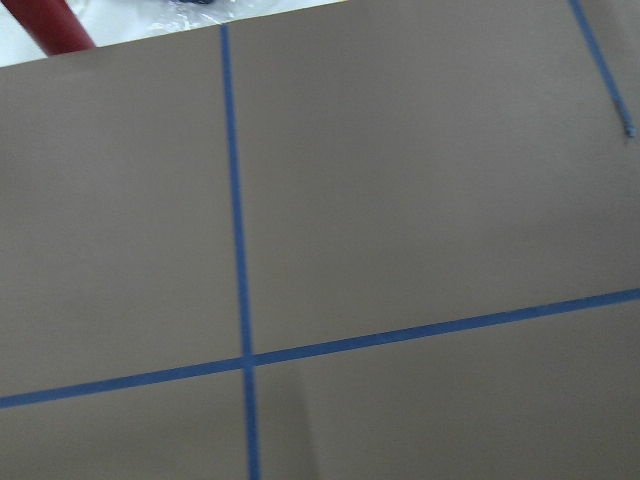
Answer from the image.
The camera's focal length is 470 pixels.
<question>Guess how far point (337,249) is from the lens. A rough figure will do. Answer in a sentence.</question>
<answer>The distance between the camera and point (337,249) comes out to 432 mm.</answer>
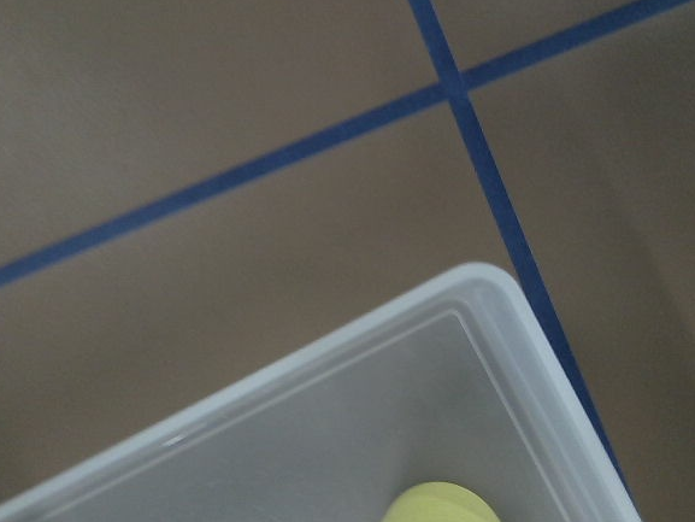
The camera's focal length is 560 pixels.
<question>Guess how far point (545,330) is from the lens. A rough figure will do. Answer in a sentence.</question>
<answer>The distance between the camera and point (545,330) comes out to 261 mm.</answer>
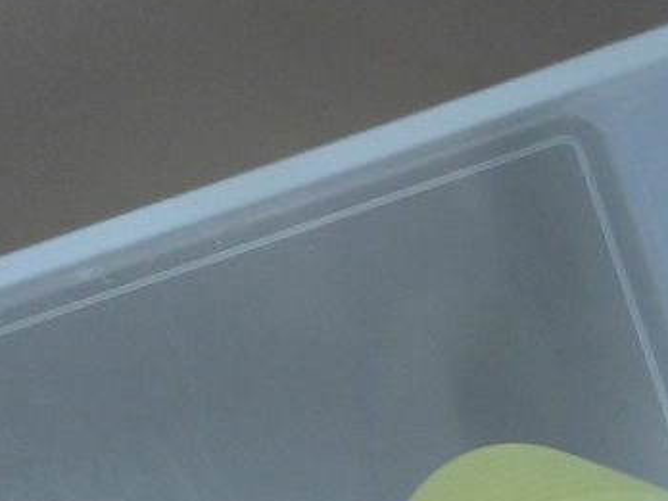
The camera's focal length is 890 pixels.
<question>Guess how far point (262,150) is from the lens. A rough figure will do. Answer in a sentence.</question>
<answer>The distance between the camera and point (262,150) comes out to 231 mm.</answer>
